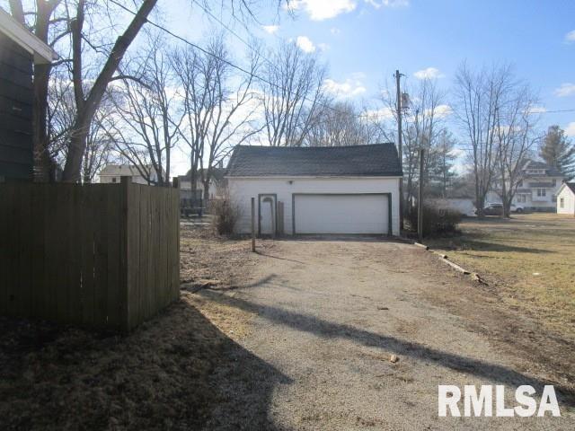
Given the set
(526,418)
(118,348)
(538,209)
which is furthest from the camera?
(538,209)

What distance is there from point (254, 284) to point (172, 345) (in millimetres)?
3801

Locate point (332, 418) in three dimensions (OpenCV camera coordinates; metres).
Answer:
(0.33, 1.50, 3.04)

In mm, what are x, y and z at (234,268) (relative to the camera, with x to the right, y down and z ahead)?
(-1250, 1272, 9820)

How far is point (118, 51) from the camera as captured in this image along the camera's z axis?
9.60 meters

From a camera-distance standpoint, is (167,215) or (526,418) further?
(167,215)

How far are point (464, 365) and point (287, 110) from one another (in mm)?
41008

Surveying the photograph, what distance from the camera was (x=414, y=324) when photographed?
5.47m

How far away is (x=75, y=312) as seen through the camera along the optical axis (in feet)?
14.8

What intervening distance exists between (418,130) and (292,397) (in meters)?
42.8

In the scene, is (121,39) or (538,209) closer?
(121,39)

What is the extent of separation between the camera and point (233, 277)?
28.6 feet

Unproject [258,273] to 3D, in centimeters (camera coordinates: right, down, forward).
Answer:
(-65, 130, 925)

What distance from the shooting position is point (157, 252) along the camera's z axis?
527cm

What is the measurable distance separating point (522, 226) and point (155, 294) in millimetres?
31519

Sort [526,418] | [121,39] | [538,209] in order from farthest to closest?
1. [538,209]
2. [121,39]
3. [526,418]

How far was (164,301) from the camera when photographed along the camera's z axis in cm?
556

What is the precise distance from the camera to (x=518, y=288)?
8109mm

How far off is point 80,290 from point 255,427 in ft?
8.77

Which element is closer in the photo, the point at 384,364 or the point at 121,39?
the point at 384,364

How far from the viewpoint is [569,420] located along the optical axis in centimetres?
305

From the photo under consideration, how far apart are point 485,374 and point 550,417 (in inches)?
29.7

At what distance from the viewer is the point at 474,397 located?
3.40 metres
